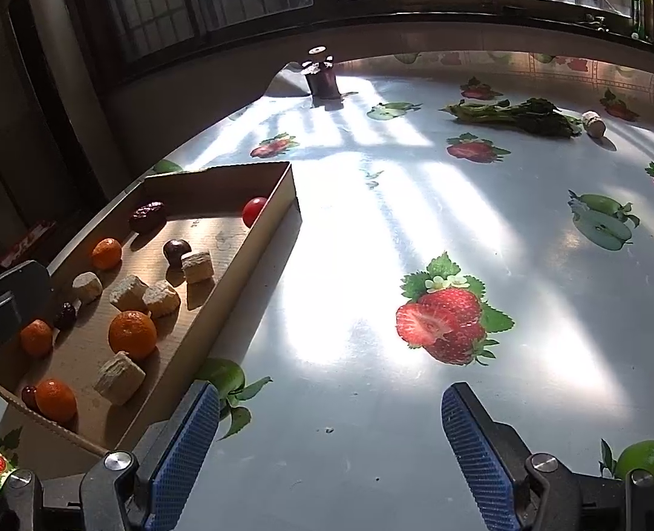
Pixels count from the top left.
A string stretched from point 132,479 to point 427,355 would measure 172 mm.
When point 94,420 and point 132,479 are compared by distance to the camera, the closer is point 132,479.
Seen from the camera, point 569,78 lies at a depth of 500 mm.
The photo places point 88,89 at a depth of 1495 mm.
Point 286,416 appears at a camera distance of 191 mm.
